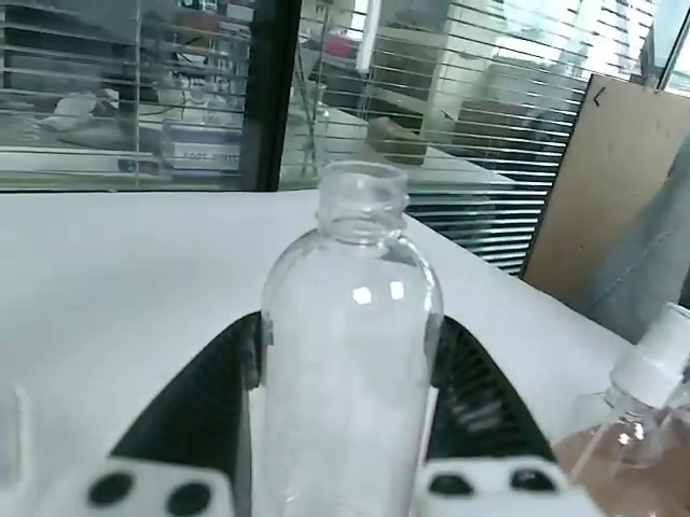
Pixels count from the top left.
(1) Report the depth difference of pixel <554, 214> with respect to pixel <279, 33>. I need it in cm. Format: JSON
Solution: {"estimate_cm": 34.9}
(2) How far do you reckon pixel <279, 33> is from pixel <554, 214> in cm? Format: JSON
Solution: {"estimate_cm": 65.0}
(3) How far apart, point to point, are pixel <98, 101> and pixel <499, 273> in cm? Format: JSON
Solution: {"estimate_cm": 53.3}
(4) Which one is farther, camera-wise: pixel <499, 273> or pixel <352, 73>? Format: JSON
Solution: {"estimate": "pixel <352, 73>"}
(5) how far is pixel <111, 109> from pixel <32, 116> in real life
I need it in cm. Format: JSON
Solution: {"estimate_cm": 8.7}
(6) Compute the depth of pixel <32, 116> in camera coordinates. I need it in cm. Format: JSON
Solution: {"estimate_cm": 58.2}
